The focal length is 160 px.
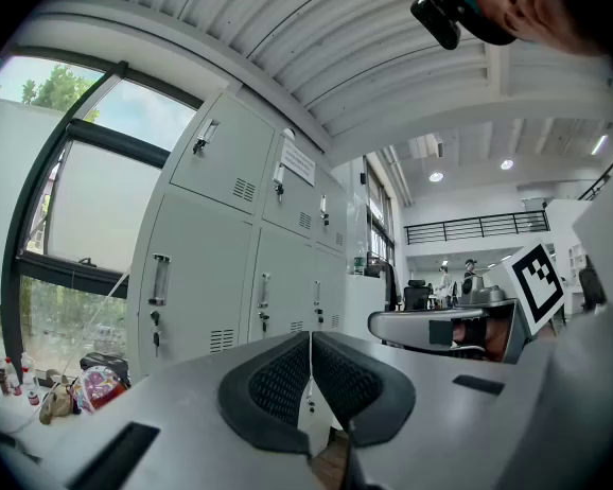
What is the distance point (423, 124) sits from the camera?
1.10m

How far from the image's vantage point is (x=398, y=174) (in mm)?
4827

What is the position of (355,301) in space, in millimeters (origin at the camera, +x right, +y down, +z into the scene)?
(285, 325, 867)

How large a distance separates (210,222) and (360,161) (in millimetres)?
3096

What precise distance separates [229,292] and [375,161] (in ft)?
16.77

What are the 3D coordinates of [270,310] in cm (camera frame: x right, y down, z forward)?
(-11.8, 21.5, 49.7)

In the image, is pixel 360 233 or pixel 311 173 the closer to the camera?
pixel 311 173

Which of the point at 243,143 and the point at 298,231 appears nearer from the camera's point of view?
the point at 243,143

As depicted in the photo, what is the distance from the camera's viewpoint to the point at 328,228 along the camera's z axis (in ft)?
2.66

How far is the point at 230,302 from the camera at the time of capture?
0.40 metres

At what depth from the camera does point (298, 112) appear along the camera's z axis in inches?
52.48

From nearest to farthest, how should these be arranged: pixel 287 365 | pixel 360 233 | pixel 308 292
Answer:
1. pixel 287 365
2. pixel 308 292
3. pixel 360 233

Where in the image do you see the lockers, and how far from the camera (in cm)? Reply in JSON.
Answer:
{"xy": [230, 269], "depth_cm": 41.4}

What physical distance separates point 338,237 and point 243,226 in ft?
1.84

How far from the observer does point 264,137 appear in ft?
1.83

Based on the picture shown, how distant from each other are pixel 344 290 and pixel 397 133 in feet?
5.16

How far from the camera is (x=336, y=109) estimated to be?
4.566 ft

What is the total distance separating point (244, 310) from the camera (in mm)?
429
